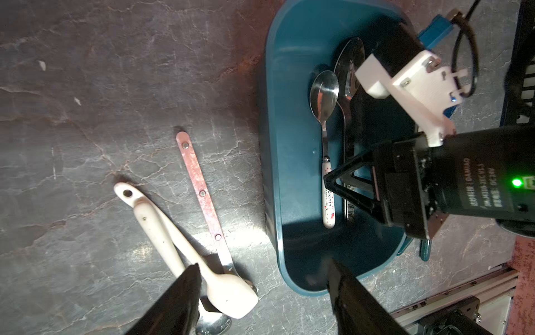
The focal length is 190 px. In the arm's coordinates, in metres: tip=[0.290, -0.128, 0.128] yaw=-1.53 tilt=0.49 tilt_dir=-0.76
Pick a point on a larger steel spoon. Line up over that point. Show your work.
Larger steel spoon: at (348, 60)
Where the gripper would land: (226, 201)
Offset right in the picture: about 0.132 m
Offset up in the picture: about 0.142 m
Picture right, in the arm's axes = (cos(yaw), sin(yaw)) = (cos(-1.53), sin(-1.53)) = (0.041, -0.999)
Picture up, in the arm's axes = (-sin(yaw), cos(yaw)) = (0.999, 0.041)
Move = offset right * picture right + offset up * picture up = 0.132 * (0.041, -0.999) + 0.142 * (0.999, 0.041) = (0.147, -0.126) m
New position = tip + move = (0.290, -0.128) + (0.147, -0.126) = (0.437, -0.254) m
Length of the move = sqrt(0.147^2 + (-0.126)^2) = 0.194 m
Lined up before moving (within 0.02 m)? 0.194 >= 0.02, so no
